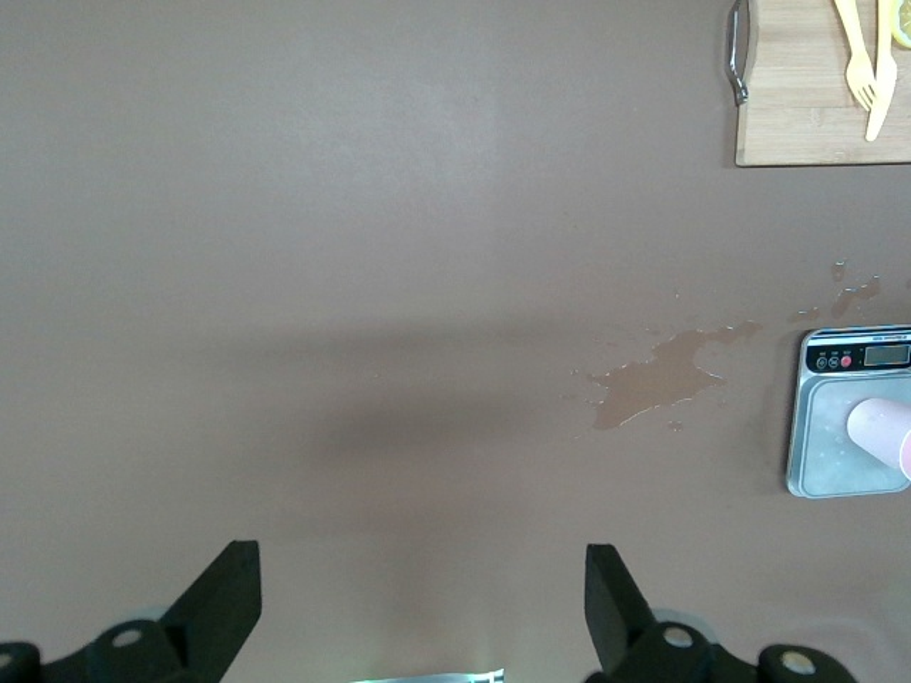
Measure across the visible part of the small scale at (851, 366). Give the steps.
Actual size ≈ 19.8 cm
Edge pixels: (848, 327), (848, 495)
Size in pixels = 495 − 327 = 168 px
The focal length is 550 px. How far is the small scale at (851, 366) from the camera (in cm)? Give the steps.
Depth = focal length × actual size / size in pixels = 550 × 19.8 / 168 = 64.8 cm
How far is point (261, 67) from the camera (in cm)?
51.0
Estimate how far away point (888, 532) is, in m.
0.698
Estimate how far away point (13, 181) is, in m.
0.512
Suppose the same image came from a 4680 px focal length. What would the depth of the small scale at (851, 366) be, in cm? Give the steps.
Depth = focal length × actual size / size in pixels = 4680 × 19.8 / 168 = 551.6 cm
